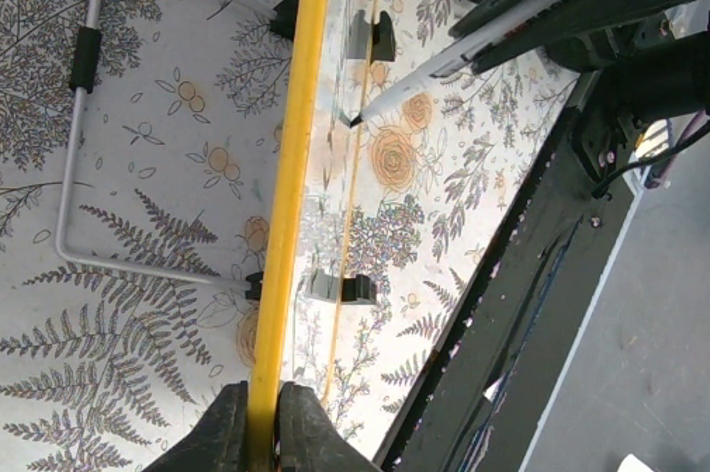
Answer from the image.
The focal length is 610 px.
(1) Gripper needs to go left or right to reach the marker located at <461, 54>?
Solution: right
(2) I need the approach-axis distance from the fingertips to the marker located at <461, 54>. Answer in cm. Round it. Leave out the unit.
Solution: 15
